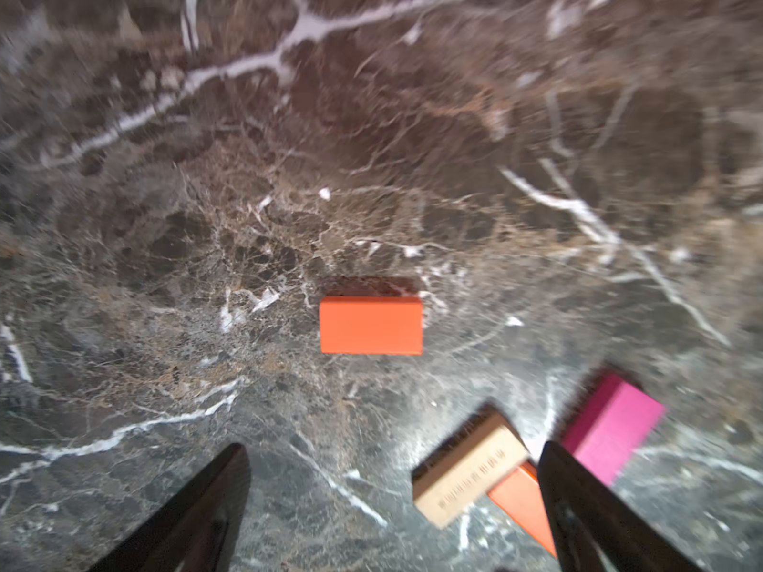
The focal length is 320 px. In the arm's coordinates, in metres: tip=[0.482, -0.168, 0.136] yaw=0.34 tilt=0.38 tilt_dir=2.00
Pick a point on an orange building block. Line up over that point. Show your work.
Orange building block: pixel (365, 324)
Where the gripper would land: (395, 355)
Gap right in the picture ≈ -0.018 m
Gap up in the picture ≈ 0.017 m
Picture right, in the arm's axes = (cos(yaw), sin(yaw)) = (cos(0.34), sin(0.34)) = (0.943, 0.333)
Picture up, in the arm's axes = (-sin(yaw), cos(yaw)) = (-0.333, 0.943)
Move = gap right × picture right + gap up × picture up = -0.018 × (0.943, 0.333) + 0.017 × (-0.333, 0.943) = (-0.023, 0.010) m
New position = tip + move = (0.482, -0.168) + (-0.023, 0.010) = (0.459, -0.158) m
Distance to move = √((-0.023)² + 0.010²) = 0.025 m
Already lined up (within 0.02 m)? 0.025 ≥ 0.02, so no
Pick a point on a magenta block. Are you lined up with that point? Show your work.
Magenta block: pixel (622, 413)
Where the gripper would land: (395, 355)
Gap right in the picture ≈ 0.132 m
Gap up in the picture ≈ -0.032 m
Picture right, in the arm's axes = (cos(yaw), sin(yaw)) = (cos(0.34), sin(0.34)) = (0.943, 0.333)
Picture up, in the arm's axes = (-sin(yaw), cos(yaw)) = (-0.333, 0.943)
Move = gap right × picture right + gap up × picture up = 0.132 × (0.943, 0.333) + (-0.032) × (-0.333, 0.943) = (0.135, 0.014) m
New position = tip + move = (0.482, -0.168) + (0.135, 0.014) = (0.617, -0.154) m
Distance to move = √(0.135² + 0.014²) = 0.136 m
Lined up (within 0.02 m)? 0.136 ≥ 0.02, so no
